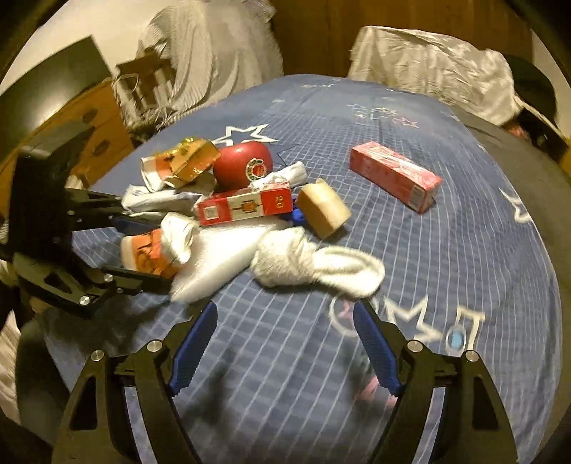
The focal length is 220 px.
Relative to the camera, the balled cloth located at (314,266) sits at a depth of 17 centimetres.
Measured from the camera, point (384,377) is 7 centimetres away.
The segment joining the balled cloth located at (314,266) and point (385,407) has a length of 12 centimetres.
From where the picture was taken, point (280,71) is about 170 centimetres away.
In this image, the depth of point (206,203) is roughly 19 centimetres.
